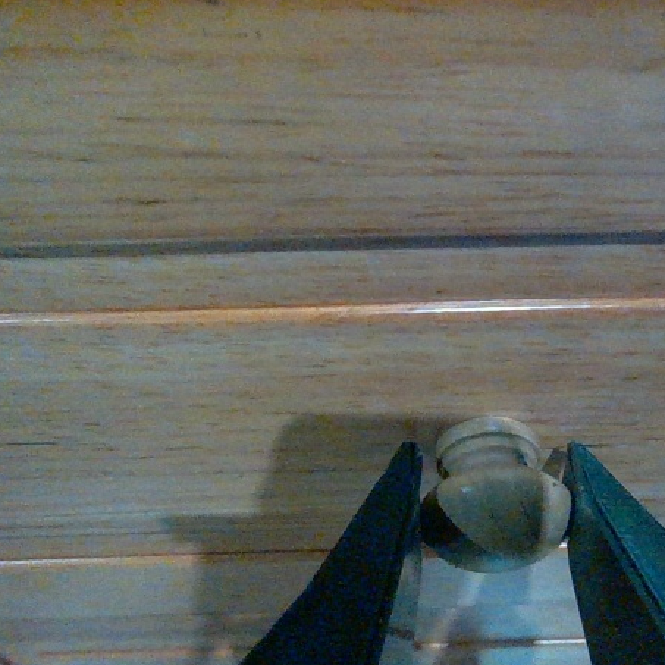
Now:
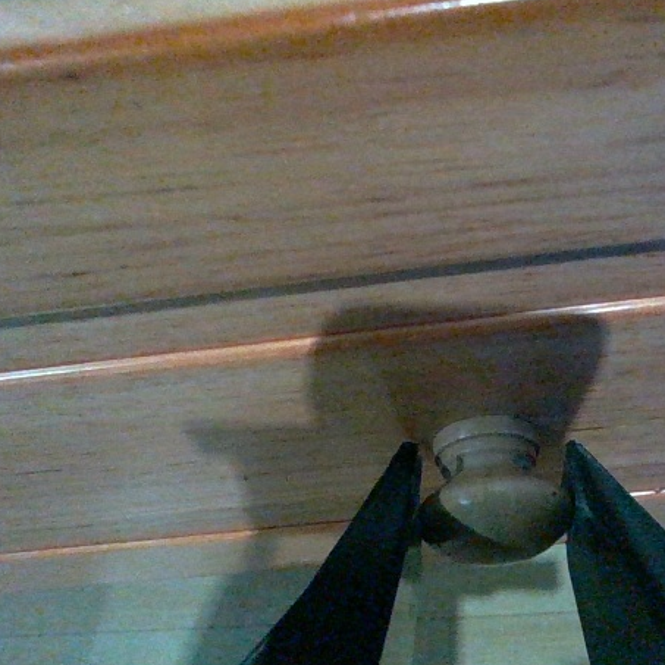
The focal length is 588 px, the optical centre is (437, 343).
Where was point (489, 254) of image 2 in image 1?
moved
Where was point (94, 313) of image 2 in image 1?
moved
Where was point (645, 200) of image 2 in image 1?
moved
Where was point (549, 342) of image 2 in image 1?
moved
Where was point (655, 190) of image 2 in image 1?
moved
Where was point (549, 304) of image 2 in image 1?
moved
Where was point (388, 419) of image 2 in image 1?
moved
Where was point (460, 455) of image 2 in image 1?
moved
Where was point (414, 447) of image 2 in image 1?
on the gripper
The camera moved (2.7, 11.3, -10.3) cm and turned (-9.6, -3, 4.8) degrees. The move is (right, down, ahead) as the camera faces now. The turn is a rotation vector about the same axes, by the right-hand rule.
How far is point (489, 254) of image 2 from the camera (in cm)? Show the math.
Match in image 1: it moved, so can't triangulate
Depth ≈ 6.6 cm
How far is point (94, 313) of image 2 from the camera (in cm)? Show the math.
Match in image 1: it moved, so can't triangulate
Depth ≈ 7.0 cm
